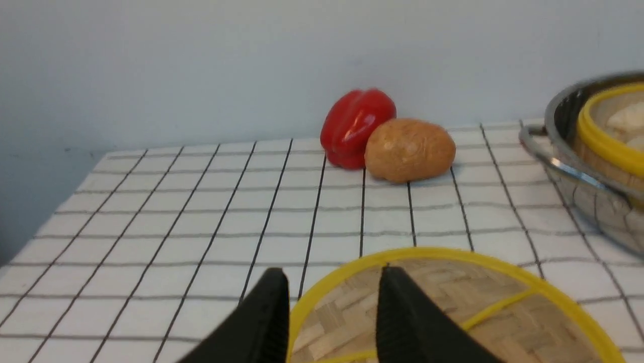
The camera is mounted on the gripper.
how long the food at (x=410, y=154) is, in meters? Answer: 0.087 m or so.
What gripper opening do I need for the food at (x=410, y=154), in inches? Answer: About 2.4 in, judging by the image.
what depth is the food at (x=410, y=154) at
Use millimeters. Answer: Around 426 mm.
